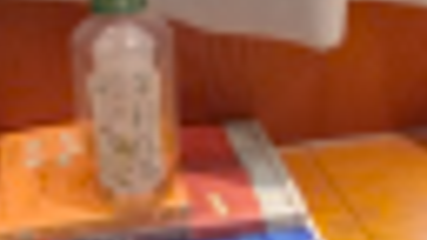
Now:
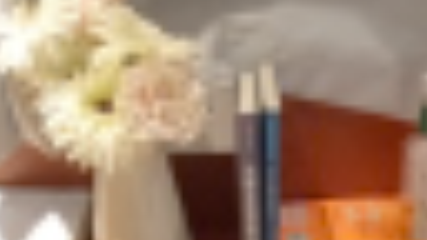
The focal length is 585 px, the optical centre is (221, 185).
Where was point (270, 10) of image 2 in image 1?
out of view
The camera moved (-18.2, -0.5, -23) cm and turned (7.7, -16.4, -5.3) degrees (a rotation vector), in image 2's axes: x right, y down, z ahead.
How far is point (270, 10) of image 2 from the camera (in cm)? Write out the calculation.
Same point in image 1: out of view, so can't triangulate
Estimated depth ≈ 69.3 cm
